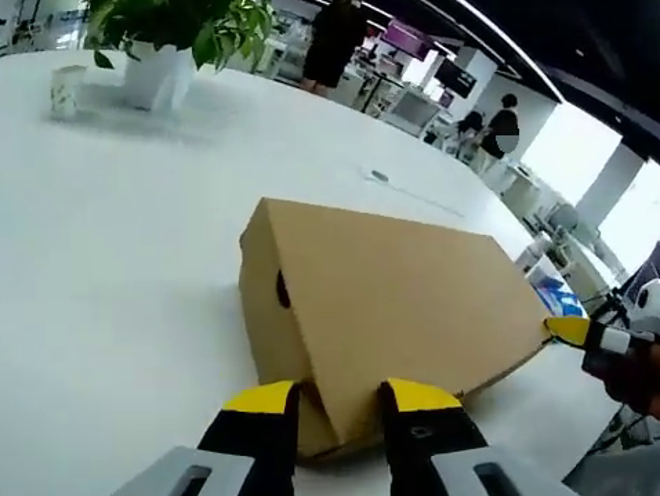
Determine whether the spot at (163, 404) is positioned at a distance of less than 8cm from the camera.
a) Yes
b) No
b
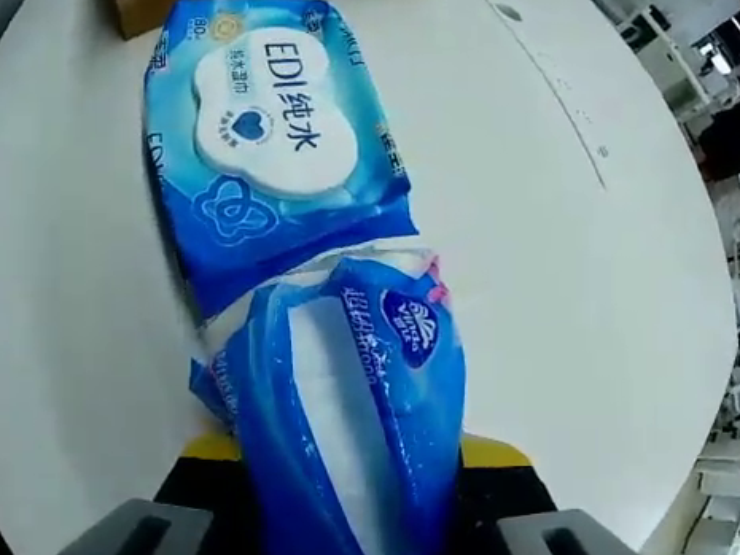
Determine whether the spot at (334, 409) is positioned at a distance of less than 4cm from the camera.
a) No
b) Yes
a
